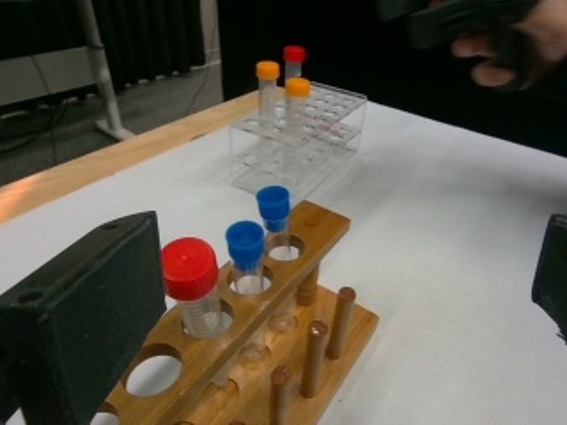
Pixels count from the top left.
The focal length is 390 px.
Depth-wise, of the red-capped tube at column 192, row 284 and the spot at column 525, row 218, the nearer is the red-capped tube at column 192, row 284.
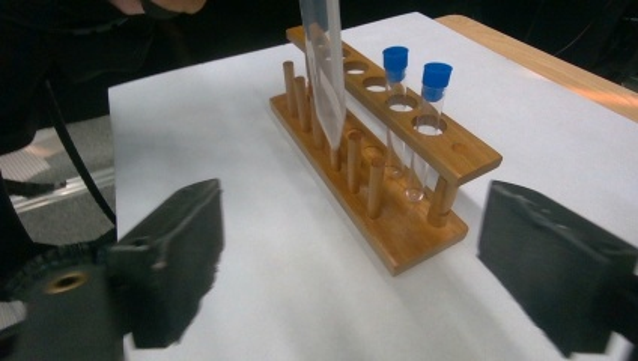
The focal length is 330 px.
Depth-wise, of the wooden rack at column 407, row 232 and the spot at column 106, row 244, the nearer is the wooden rack at column 407, row 232.
